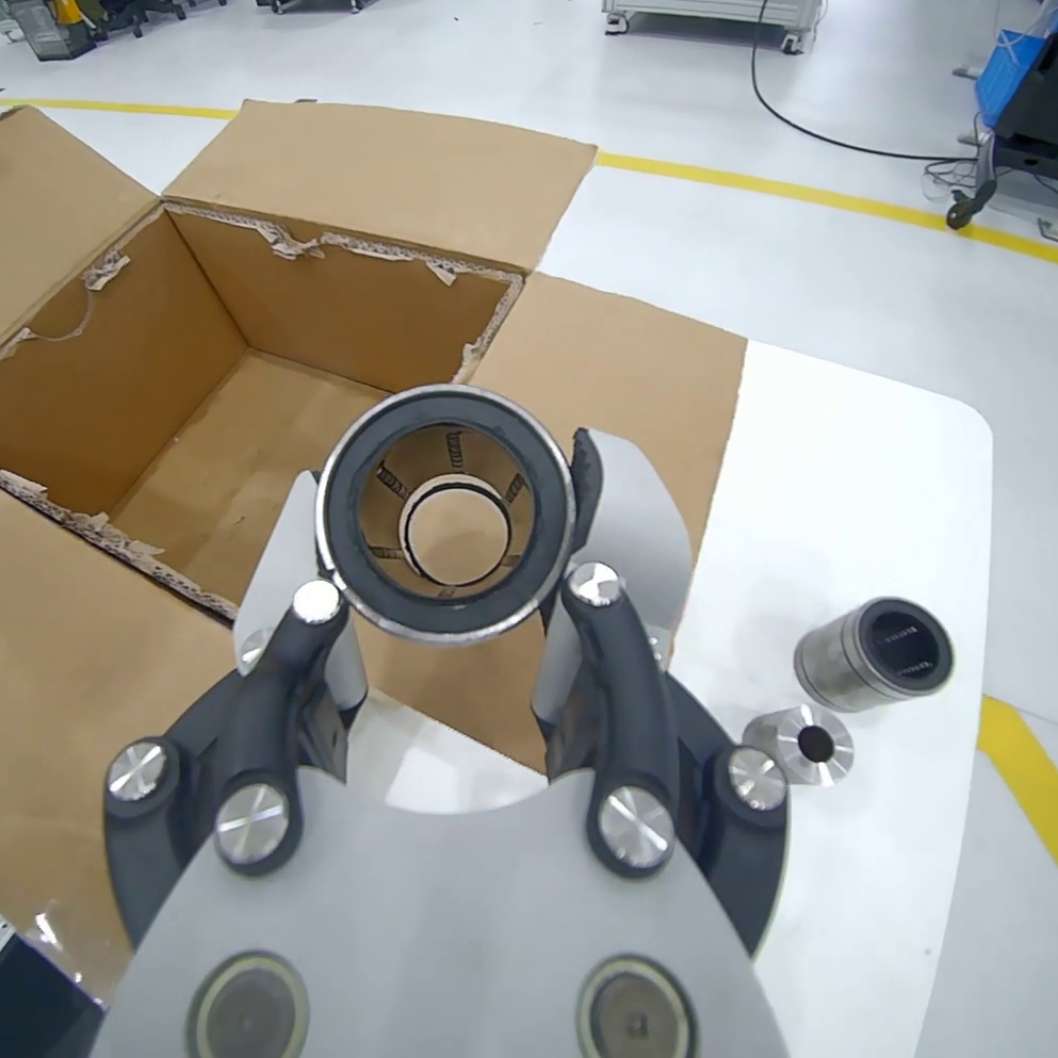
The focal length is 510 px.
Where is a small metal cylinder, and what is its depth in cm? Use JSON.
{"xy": [875, 665], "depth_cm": 24.3}
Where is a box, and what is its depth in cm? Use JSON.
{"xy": [117, 372], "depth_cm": 38.6}
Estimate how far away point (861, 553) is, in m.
0.337
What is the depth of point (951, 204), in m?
1.429
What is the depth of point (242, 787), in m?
0.060
